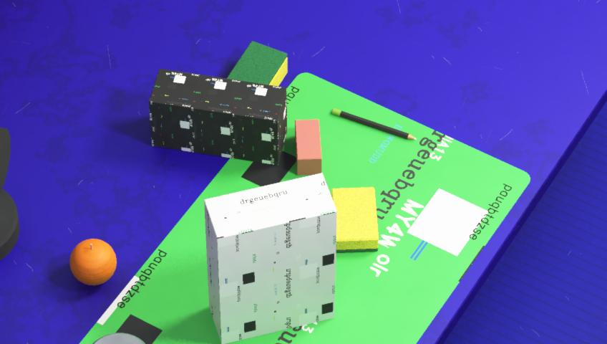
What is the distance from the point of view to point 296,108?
10.951ft

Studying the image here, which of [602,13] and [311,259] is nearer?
[311,259]

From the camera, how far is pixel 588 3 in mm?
3467

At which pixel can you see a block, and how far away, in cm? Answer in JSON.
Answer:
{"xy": [308, 147], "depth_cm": 324.7}

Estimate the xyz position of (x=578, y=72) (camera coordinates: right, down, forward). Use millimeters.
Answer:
(390, -142, 3384)

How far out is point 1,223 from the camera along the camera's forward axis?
124.58 inches

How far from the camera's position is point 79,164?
128.89 inches

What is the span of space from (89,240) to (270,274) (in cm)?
27.5

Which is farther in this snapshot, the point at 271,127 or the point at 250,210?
the point at 271,127

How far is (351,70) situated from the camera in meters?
3.384

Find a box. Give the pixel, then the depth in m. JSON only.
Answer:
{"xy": [218, 116], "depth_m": 3.216}

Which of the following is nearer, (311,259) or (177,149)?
(311,259)

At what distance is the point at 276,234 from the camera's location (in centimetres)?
293.6

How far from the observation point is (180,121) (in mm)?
3240

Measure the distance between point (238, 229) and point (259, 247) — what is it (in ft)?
0.149

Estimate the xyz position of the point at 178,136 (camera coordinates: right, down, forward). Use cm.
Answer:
(-17.1, -4.9, 326.6)

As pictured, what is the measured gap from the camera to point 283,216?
2.930 meters

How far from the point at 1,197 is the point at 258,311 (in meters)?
0.402

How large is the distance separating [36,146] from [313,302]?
0.488 meters
